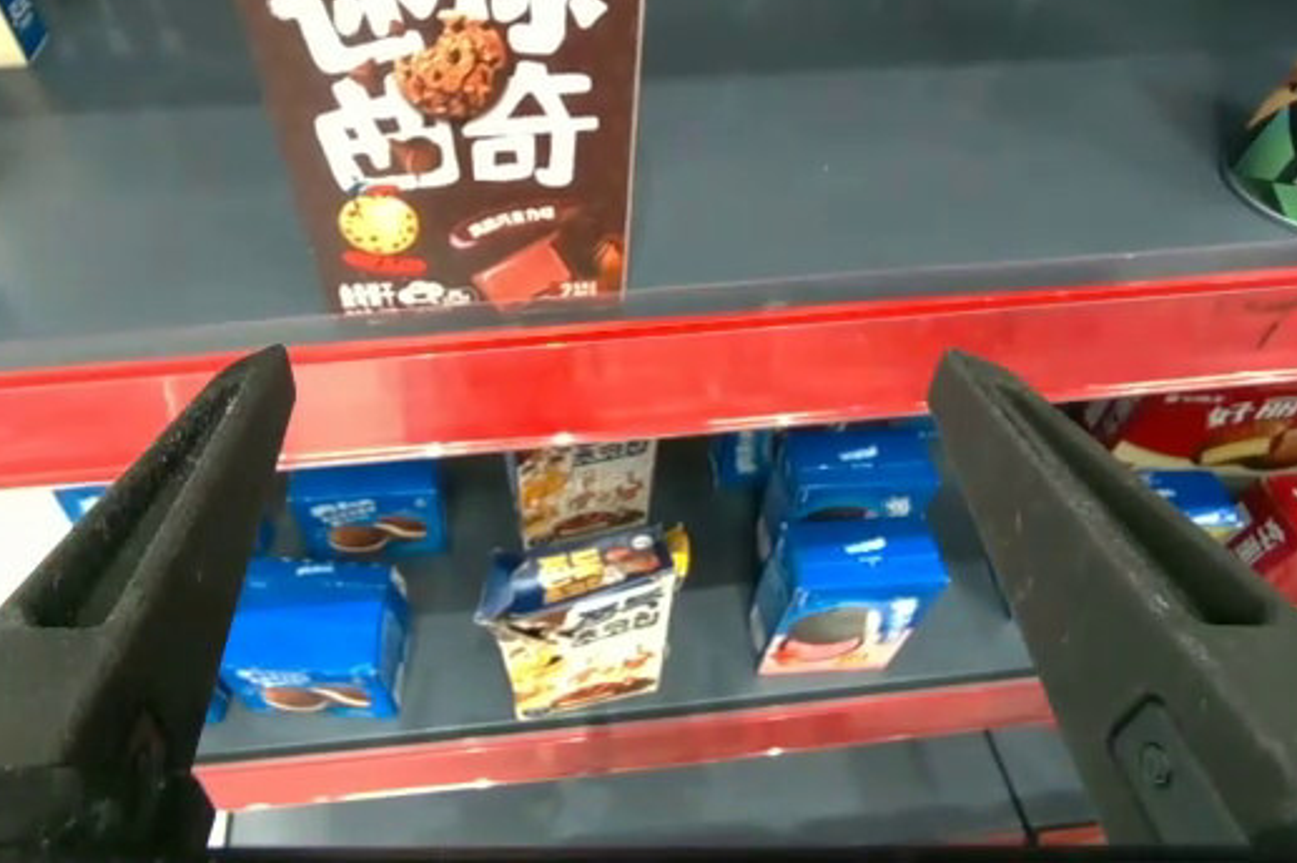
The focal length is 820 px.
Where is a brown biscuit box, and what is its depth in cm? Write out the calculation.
Location: (450, 63)
Opposite edges: (279, 136), (633, 136)
Size in the image = 633 − 279 = 354 px
Physical size ≈ 9.0 cm
Depth = focal length × physical size / size in the image = 820 × 9.0 / 354 = 20.8 cm
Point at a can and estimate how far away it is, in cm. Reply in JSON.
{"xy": [1285, 169], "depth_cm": 27.1}
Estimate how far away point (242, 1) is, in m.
0.179
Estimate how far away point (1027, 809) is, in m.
0.895
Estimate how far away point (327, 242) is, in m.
0.230
